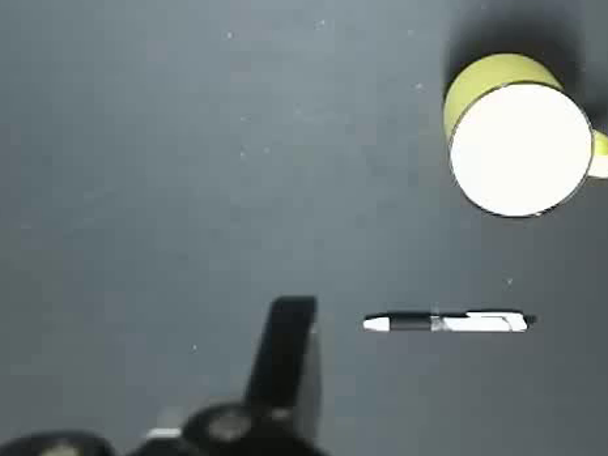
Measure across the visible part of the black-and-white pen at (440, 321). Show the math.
Physical size ≈ 14.0 cm
Endpoints: (361, 321), (534, 321)
Apparent size = 534 - 361 = 173 px
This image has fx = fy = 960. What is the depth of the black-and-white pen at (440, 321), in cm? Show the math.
Distance from the camera = focal length × physical size / apparent size = 960 × 14.0 / 173 = 77.7 cm
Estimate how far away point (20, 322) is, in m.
0.76
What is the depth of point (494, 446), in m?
0.84
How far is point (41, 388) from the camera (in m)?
0.79
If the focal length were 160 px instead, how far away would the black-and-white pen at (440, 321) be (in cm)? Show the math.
Distance from the camera = focal length × physical size / apparent size = 160 × 14.0 / 173 = 12.9 cm
